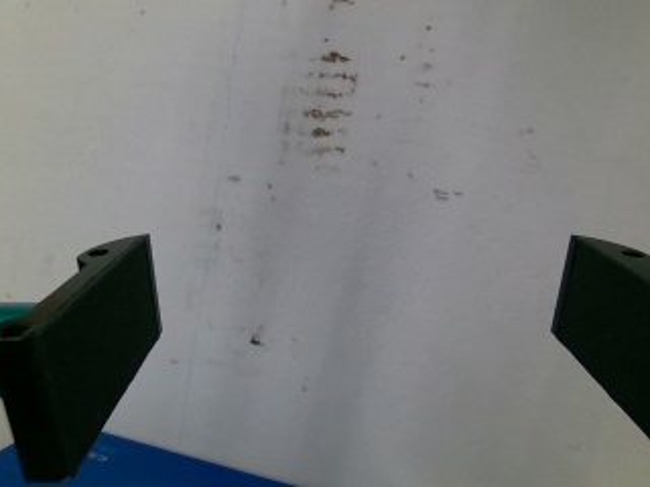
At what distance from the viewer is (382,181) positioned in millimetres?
263

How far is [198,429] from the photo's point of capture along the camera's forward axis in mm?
285

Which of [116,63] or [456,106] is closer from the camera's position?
[456,106]

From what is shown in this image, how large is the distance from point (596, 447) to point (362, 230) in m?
0.18

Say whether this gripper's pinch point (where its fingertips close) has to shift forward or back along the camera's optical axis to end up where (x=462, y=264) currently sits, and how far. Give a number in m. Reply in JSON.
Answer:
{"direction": "forward", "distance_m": 0.146}

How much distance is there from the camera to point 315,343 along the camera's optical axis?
27.2 centimetres

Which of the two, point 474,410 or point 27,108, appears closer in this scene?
point 474,410

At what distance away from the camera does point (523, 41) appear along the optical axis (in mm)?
250

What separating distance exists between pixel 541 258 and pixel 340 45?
171 millimetres

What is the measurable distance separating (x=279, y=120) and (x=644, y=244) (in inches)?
8.68

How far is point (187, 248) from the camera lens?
281 mm

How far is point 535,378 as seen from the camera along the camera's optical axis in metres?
0.26

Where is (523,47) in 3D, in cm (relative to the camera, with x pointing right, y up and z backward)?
(11.2, 11.1, -25.0)

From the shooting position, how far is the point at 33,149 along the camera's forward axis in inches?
11.55

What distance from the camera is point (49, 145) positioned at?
29.2cm

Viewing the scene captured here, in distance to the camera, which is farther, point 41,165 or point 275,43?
point 41,165

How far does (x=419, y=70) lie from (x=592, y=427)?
0.23 metres

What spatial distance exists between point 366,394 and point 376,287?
67 mm

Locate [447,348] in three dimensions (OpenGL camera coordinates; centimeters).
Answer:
(7.3, -6.2, -26.2)

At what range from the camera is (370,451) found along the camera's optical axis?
0.889 ft

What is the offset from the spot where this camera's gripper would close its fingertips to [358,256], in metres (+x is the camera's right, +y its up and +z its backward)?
(0.012, -0.001, -0.153)

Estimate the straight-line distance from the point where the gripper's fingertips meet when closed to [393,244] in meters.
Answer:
0.15

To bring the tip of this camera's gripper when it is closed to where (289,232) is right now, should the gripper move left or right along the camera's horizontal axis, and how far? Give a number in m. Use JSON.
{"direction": "left", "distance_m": 0.030}

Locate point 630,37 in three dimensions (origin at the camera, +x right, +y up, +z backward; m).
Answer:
(0.167, 0.113, -0.243)

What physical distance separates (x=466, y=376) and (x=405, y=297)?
0.193 feet
